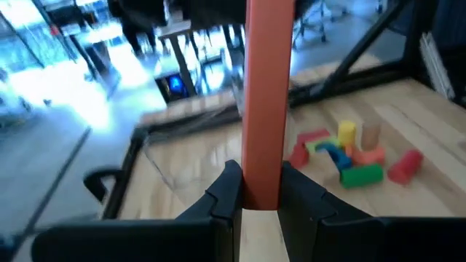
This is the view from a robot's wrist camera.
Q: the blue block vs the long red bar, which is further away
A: the blue block
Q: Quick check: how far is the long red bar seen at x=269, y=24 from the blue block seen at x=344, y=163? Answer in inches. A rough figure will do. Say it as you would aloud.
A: fifteen inches
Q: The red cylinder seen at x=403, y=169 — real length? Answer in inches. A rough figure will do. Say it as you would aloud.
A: three inches
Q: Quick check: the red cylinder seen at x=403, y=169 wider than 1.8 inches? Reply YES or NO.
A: NO
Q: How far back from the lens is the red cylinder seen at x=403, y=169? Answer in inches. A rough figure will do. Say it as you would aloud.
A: fifteen inches
